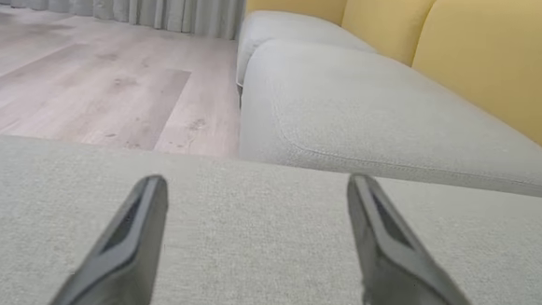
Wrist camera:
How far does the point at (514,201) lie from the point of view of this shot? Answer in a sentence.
I'd say 51.9 centimeters.
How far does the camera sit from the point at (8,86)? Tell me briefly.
Around 170.8 centimeters.
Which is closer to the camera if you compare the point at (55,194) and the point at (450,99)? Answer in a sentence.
The point at (55,194) sits closer.
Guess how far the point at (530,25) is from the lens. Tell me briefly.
Roughly 106.7 centimeters from the viewpoint.
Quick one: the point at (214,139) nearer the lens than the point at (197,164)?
no
